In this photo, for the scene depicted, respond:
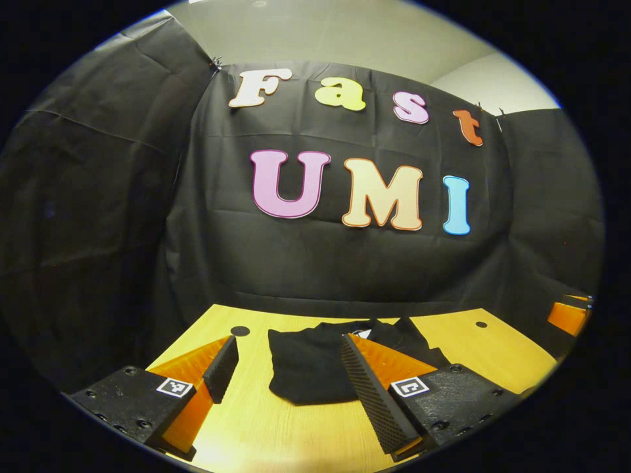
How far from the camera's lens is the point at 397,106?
0.726 m

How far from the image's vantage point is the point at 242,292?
2.493ft

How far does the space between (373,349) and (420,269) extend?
2.401 feet

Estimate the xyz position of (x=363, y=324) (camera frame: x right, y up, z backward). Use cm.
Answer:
(14.1, -27.7, -52.5)

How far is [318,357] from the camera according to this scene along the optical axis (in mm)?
375

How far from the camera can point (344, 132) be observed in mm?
719

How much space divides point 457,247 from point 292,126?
2.864 ft

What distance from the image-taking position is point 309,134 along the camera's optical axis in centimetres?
72.0

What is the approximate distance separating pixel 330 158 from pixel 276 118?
0.311m

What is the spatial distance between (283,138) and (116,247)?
73.2 centimetres

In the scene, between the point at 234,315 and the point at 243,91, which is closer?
the point at 234,315

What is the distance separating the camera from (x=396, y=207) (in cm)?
72.0

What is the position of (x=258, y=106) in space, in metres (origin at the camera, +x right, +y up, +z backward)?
(-0.229, 0.655, -0.724)

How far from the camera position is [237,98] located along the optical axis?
728mm

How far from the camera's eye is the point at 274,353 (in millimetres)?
379

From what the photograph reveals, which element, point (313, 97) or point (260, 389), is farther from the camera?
point (313, 97)
